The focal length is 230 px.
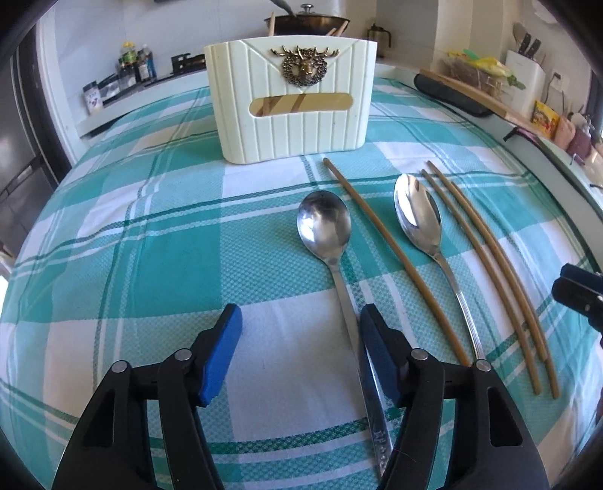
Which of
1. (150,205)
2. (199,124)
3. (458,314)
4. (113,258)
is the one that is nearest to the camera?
(458,314)

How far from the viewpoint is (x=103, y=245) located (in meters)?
0.15

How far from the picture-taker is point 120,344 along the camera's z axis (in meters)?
0.10

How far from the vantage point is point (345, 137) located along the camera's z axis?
8.54 inches

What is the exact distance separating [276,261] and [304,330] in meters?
0.05

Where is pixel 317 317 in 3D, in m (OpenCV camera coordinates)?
(0.010, 0.036, 0.121)

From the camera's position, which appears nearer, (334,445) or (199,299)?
(334,445)

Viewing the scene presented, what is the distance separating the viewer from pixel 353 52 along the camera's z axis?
0.14m

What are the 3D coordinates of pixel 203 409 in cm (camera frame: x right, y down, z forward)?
(-4.8, 8.0, 8.9)

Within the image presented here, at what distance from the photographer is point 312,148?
0.22 metres

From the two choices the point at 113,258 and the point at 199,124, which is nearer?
the point at 113,258

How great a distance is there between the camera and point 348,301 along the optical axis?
0.412 ft

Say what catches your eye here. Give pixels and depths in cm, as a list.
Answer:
- larger spoon (418, 219): 14.9 cm
- cream utensil holder (292, 100): 17.4 cm
- small spoon (326, 234): 14.1 cm
- single chopstick (398, 248): 14.3 cm

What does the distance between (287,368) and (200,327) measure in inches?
2.10

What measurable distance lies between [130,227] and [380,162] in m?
0.25

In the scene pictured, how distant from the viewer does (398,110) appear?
341 millimetres

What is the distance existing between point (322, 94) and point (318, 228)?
13.0cm

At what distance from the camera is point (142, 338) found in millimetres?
109
